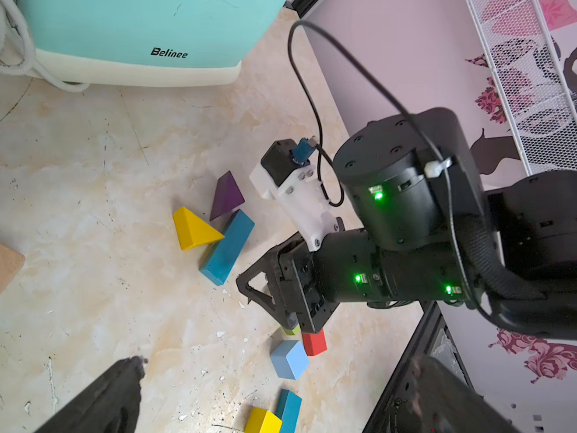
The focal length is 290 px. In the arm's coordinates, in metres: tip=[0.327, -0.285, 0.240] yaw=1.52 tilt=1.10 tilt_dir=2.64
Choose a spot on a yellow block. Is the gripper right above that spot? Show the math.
Yellow block: at (265, 424)
Going straight down, the gripper lands at: (102, 370)
Error right in the image ≈ 0.162 m
Error up in the image ≈ -0.047 m
Image right, in the arm's axes = (cos(yaw), sin(yaw)) = (cos(1.52), sin(1.52)) = (0.051, 0.999)
Image up, in the arm's axes = (-sin(yaw), cos(yaw)) = (-0.999, 0.051)
Move = error right × image right + error up × image up = 0.162 × (0.051, 0.999) + (-0.047) × (-0.999, 0.051) = (0.055, 0.159) m
New position = tip + move = (0.327, -0.285) + (0.055, 0.159) = (0.382, -0.126) m
Length of the move = √(0.055² + 0.159²) = 0.168 m
Lined up (within 0.02 m)? 0.168 ≥ 0.02, so no
